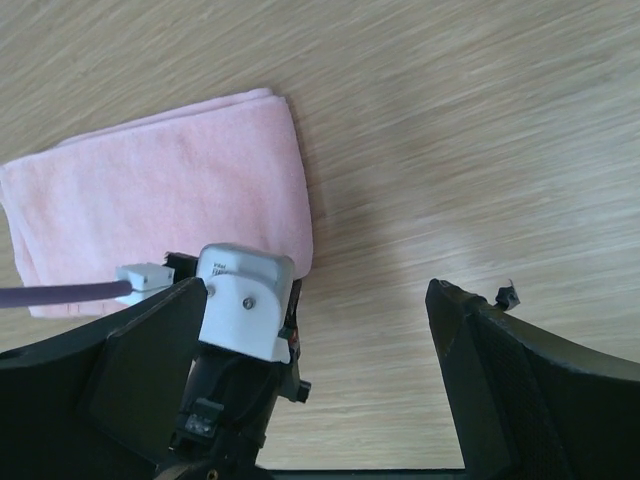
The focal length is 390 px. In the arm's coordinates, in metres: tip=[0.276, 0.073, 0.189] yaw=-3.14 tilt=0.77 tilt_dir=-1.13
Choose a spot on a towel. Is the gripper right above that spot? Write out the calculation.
Towel: pixel (185, 179)
Going straight down, the gripper lands at: (403, 223)
Offset right in the image ≈ -0.203 m
Offset up in the image ≈ 0.030 m
Image right, in the arm's axes = (cos(yaw), sin(yaw)) = (cos(-3.14), sin(-3.14)) = (-1.000, -0.002)
Image up, in the arm's axes = (-sin(yaw), cos(yaw)) = (0.002, -1.000)
Move = offset right × image right + offset up × image up = -0.203 × (-1.000, -0.002) + 0.030 × (0.002, -1.000) = (0.203, -0.030) m
Goal = tip + move = (0.276, 0.073) + (0.203, -0.030) = (0.479, 0.043) m
Distance to move = √(0.203² + (-0.030)²) = 0.205 m
Lined up (within 0.02 m)? 0.205 ≥ 0.02, so no
